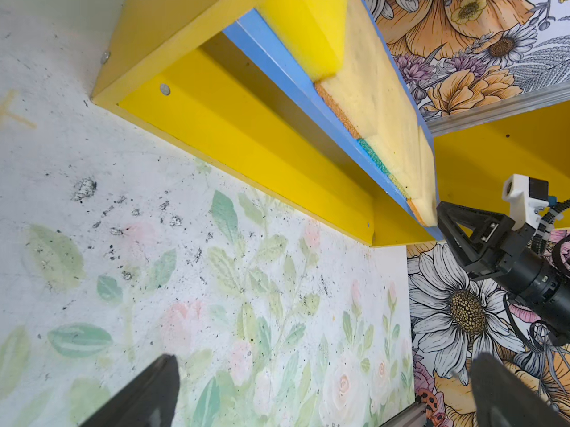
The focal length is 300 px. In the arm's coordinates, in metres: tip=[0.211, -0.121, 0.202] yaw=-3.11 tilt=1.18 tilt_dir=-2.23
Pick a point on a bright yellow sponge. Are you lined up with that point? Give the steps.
Bright yellow sponge: at (303, 12)
Where the gripper would land if it went straight down: (67, 344)
Gap right in the picture ≈ 0.015 m
Gap up in the picture ≈ 0.171 m
Picture right, in the arm's axes = (cos(yaw), sin(yaw)) = (cos(-3.11), sin(-3.11)) = (-1.000, -0.032)
Picture up, in the arm's axes = (-sin(yaw), cos(yaw)) = (0.032, -1.000)
Move = gap right · picture right + gap up · picture up = 0.015 · (-1.000, -0.032) + 0.171 · (0.032, -1.000) = (-0.010, -0.171) m
Goal = tip + move = (0.211, -0.121) + (-0.010, -0.171) = (0.201, -0.292) m
Length of the move = √((-0.010)² + (-0.171)²) = 0.171 m
Lined up (within 0.02 m)? 0.171 ≥ 0.02, so no
